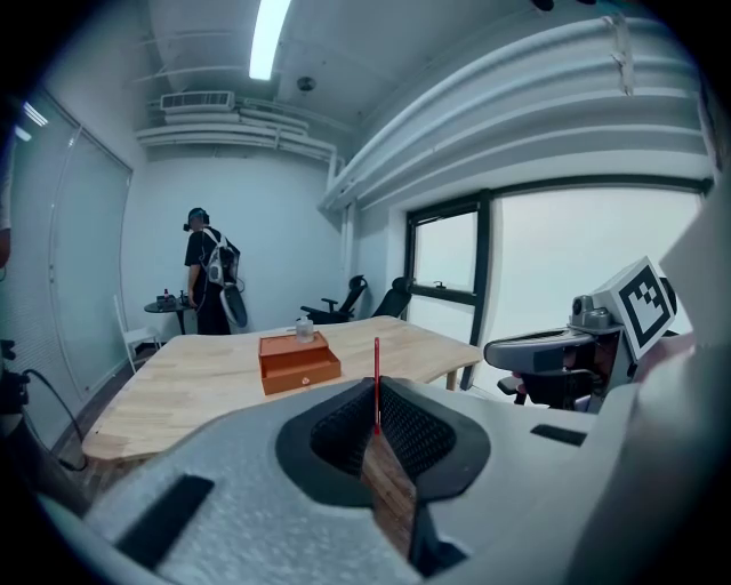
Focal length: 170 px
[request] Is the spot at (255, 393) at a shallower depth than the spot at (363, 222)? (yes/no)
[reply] yes
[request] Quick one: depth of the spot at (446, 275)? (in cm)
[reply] 158
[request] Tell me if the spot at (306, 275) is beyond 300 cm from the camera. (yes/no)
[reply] no
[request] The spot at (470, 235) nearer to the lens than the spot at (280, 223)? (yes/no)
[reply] yes
